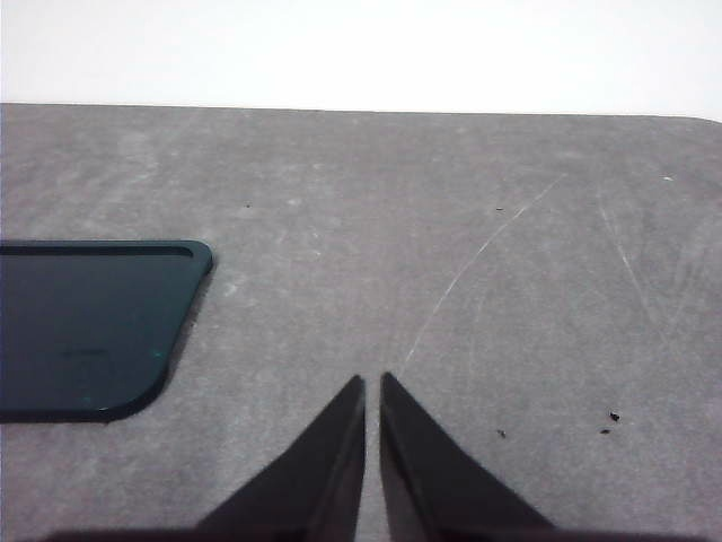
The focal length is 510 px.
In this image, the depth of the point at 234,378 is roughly 11.0 inches.
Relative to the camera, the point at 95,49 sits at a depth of 25.4 inches.
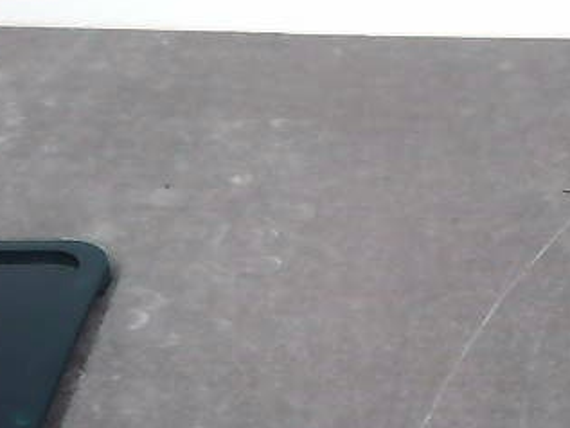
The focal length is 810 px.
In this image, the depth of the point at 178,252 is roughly 15.8 inches.
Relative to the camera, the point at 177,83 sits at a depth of 23.8 inches.
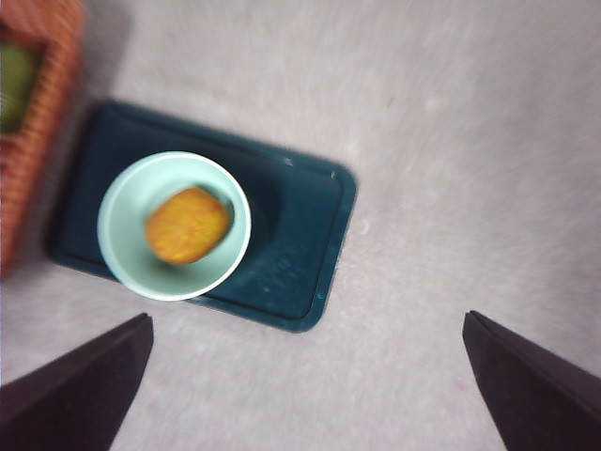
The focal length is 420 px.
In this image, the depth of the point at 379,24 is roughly 16.9 inches.
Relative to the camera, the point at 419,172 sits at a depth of 16.2 inches.
